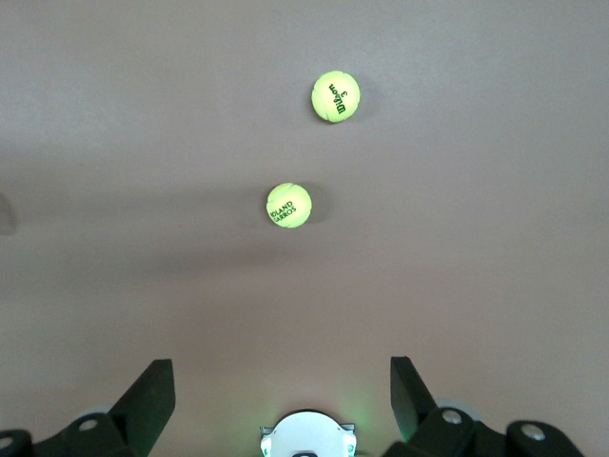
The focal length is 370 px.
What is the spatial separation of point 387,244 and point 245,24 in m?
0.402

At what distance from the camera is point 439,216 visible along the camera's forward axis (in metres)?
0.604

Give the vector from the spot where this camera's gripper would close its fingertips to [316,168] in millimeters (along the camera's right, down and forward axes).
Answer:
(26, -158, 422)

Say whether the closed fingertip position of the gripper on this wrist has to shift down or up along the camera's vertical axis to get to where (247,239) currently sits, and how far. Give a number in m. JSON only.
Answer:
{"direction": "up", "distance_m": 0.044}

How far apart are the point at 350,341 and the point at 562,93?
0.523m

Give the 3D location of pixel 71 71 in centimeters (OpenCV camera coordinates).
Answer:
(-35.5, -23.9, 55.1)

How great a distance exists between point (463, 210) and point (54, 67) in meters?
0.674

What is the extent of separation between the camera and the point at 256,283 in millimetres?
641

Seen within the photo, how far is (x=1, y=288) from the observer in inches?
25.52

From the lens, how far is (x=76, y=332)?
67.2cm

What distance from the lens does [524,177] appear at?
58.4 centimetres

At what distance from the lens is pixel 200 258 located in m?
0.629

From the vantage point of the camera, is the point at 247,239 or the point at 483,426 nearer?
the point at 483,426

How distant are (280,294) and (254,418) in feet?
0.896

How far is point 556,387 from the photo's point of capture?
690mm

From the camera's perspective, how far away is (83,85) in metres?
0.556

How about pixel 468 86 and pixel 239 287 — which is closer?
pixel 468 86

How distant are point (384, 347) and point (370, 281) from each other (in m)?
0.134

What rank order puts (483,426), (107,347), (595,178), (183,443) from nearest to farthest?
(483,426)
(595,178)
(107,347)
(183,443)

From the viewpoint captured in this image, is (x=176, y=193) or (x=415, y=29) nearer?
(x=415, y=29)

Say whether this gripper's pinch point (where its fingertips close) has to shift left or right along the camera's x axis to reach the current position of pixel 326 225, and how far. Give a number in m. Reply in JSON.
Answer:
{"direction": "right", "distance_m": 0.044}

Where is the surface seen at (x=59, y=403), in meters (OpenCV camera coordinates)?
(-0.485, 0.340, 0.716)

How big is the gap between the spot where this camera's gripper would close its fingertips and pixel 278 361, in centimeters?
55.2

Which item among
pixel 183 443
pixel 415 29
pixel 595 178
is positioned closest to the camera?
pixel 415 29

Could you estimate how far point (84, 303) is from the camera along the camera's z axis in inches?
25.78

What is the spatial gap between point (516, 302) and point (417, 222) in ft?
0.773

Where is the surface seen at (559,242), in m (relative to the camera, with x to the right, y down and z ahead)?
(0.425, 0.021, 0.612)
